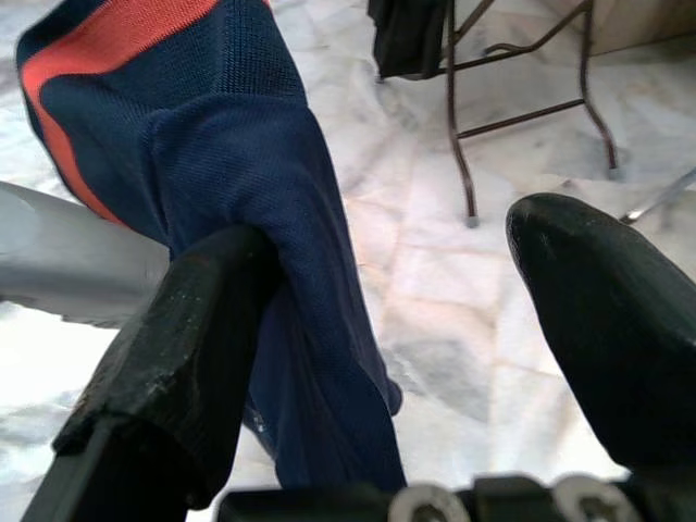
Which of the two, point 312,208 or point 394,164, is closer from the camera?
point 312,208

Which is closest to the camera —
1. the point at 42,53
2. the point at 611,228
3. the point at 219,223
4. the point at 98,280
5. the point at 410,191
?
the point at 611,228

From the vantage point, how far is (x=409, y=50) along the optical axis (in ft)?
2.494

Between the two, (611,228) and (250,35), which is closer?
(611,228)

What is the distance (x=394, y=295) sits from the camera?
0.973 metres

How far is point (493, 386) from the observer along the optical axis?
0.870 metres

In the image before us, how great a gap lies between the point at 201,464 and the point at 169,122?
0.222 ft

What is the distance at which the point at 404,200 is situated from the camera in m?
1.106

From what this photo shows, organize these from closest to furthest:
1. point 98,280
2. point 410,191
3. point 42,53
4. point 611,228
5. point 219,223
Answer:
1. point 611,228
2. point 219,223
3. point 42,53
4. point 98,280
5. point 410,191

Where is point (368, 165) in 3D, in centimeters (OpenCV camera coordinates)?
(5.0, -23.9, 117.1)

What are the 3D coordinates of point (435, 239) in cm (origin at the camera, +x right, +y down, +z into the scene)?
(20.6, -3.6, 104.5)

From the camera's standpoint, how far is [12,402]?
87.2cm

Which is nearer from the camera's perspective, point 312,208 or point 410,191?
point 312,208

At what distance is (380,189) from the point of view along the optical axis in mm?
1125

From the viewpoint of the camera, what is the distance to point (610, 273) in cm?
6.7

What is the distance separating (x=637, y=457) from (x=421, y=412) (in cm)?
83.3

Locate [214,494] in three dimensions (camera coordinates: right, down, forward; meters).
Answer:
(-0.020, 0.036, 0.065)

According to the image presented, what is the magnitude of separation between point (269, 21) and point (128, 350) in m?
0.080

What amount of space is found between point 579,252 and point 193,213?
0.257 feet

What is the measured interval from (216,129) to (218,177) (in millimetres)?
10

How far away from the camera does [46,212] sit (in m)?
0.280

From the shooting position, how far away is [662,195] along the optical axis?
100.6 centimetres

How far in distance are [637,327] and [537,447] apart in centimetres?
88.5
